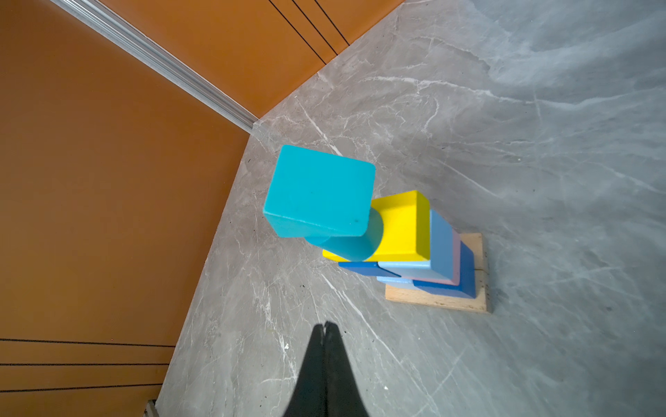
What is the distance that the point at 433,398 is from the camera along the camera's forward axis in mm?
164

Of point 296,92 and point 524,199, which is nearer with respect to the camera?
point 524,199

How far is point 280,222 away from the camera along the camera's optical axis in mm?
94

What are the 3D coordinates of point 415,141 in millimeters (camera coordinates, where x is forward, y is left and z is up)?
(261, -101, 63)

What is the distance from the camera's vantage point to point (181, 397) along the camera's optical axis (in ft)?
1.378

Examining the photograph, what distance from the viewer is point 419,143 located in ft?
0.838

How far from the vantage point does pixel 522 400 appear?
5.30 inches

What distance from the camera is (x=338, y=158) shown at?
0.094 m

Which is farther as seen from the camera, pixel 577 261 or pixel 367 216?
pixel 577 261

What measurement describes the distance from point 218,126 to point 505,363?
0.776m

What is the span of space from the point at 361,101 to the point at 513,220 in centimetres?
26.5

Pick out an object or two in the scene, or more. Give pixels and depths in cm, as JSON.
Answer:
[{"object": "pink slab", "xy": [457, 258], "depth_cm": 13.9}, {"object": "teal roof block", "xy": [321, 191], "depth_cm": 9.0}, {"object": "yellow bar", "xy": [403, 223], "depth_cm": 11.2}, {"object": "teal cylinder", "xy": [355, 247], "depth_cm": 11.2}]

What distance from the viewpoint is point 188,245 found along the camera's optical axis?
607 mm

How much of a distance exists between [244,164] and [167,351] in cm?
46.7

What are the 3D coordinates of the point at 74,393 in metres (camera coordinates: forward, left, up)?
(0.449, 0.484, -0.345)

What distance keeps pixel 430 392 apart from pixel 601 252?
5.29 inches

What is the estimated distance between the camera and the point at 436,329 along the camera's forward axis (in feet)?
0.584

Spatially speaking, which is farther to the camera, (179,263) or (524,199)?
(179,263)
